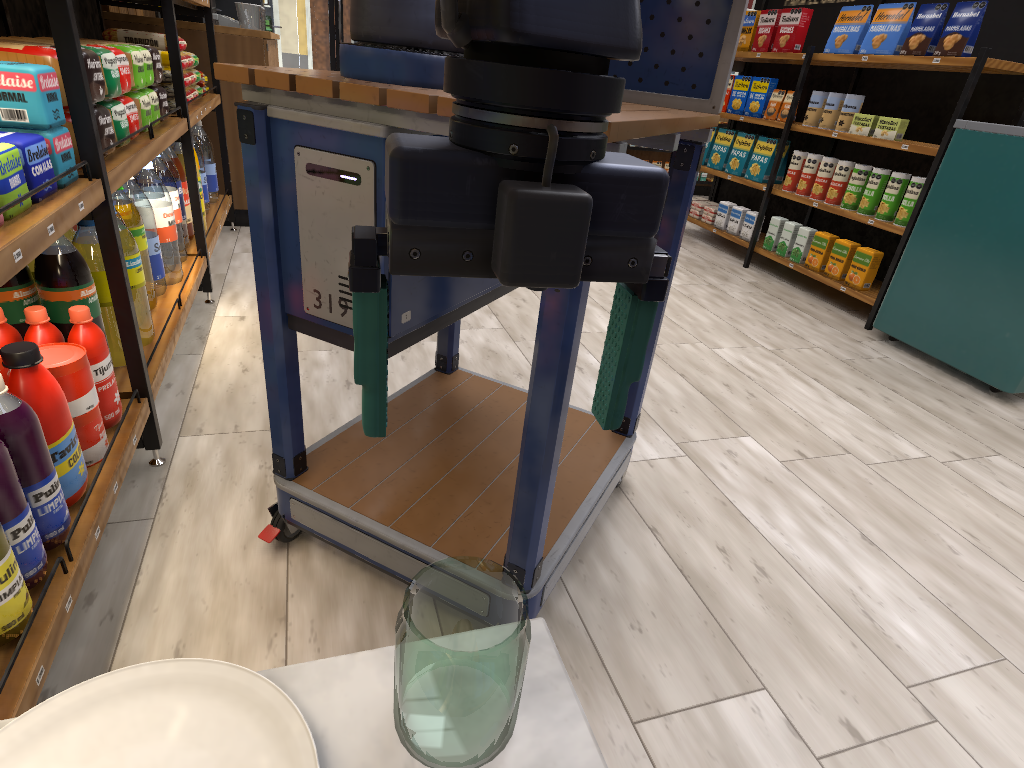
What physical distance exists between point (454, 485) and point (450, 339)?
0.47 meters

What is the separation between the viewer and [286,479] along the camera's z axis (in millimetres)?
1096

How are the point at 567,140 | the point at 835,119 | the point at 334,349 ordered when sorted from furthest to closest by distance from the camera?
1. the point at 835,119
2. the point at 334,349
3. the point at 567,140

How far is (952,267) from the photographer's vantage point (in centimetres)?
226.5

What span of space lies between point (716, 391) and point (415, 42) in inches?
60.24

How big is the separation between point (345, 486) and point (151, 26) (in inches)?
102.75

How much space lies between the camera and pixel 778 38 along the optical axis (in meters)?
3.13

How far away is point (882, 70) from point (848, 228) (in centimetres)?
75.7

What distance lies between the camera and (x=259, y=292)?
936 mm

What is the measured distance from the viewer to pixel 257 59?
2748mm

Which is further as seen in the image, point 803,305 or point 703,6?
point 803,305

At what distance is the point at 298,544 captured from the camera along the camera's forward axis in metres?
1.18

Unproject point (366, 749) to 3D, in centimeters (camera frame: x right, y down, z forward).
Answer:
(-8.9, 22.4, 36.4)

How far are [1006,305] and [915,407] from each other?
51.9 centimetres

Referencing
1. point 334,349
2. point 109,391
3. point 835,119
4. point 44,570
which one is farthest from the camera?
point 835,119

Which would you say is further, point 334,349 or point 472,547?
point 334,349

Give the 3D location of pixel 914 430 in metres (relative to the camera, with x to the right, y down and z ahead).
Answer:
(1.274, 0.147, 1.877)

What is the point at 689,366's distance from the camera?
2.13 meters

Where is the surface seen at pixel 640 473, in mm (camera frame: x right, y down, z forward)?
(328, 228, 1513)

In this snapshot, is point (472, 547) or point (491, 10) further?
point (472, 547)

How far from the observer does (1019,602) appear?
124.7 cm

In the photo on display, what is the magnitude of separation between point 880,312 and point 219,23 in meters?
3.71

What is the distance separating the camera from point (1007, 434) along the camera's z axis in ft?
6.30
